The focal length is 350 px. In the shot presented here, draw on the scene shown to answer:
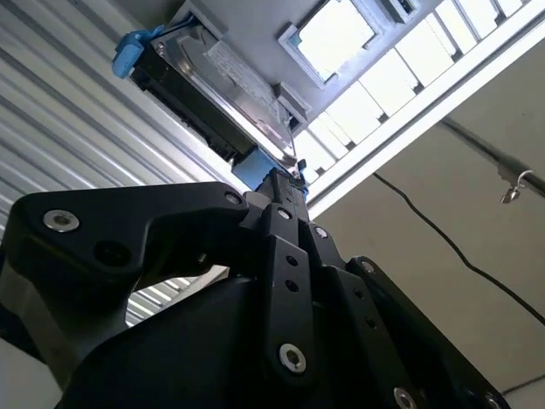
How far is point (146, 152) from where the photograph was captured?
0.344 m

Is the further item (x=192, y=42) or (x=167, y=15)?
(x=167, y=15)

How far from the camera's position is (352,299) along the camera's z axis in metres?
0.090

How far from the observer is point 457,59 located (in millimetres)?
301

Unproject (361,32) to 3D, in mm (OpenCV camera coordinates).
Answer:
(70, -136, 273)

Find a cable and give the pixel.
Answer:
(445, 239)

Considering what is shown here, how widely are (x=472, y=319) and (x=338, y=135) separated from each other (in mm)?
1688

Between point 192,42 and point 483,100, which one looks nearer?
point 192,42

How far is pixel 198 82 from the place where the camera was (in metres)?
0.162

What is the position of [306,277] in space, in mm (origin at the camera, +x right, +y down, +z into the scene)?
(9, 19, 92)

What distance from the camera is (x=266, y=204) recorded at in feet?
0.442

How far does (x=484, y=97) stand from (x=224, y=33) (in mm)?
1016

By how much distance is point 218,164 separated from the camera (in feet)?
1.158

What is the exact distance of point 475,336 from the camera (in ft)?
5.513

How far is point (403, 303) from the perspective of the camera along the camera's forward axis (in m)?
0.104

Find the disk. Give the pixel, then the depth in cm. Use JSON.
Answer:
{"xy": [223, 72], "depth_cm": 19.7}

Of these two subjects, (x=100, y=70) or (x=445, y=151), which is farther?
(x=445, y=151)

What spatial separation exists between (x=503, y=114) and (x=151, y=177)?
1.112 metres

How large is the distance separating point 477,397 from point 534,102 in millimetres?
1254
